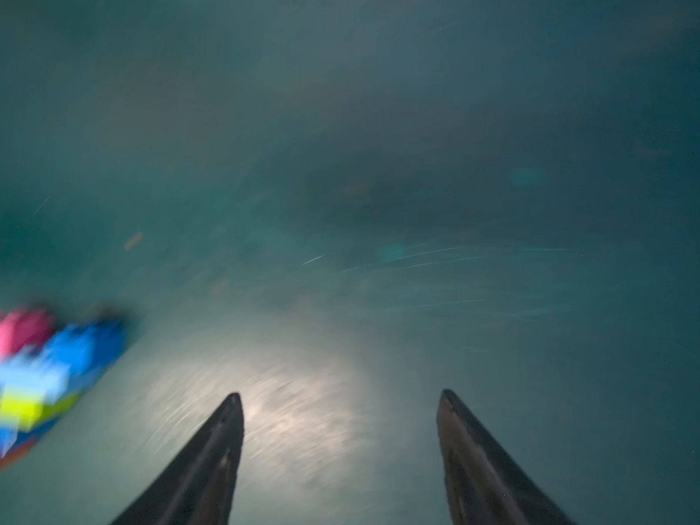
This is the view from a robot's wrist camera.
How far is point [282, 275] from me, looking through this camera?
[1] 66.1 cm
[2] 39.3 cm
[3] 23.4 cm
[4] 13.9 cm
[3]
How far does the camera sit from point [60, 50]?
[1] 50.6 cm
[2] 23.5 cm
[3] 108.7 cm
[2]
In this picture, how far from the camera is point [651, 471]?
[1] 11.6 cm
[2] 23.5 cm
[2]
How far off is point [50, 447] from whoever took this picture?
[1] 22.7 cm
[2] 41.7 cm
[1]
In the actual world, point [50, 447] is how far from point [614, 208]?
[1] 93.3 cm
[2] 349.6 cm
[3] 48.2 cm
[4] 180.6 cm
[3]
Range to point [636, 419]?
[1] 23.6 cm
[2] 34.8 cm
[1]
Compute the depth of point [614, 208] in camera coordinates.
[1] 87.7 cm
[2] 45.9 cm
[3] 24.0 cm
[3]
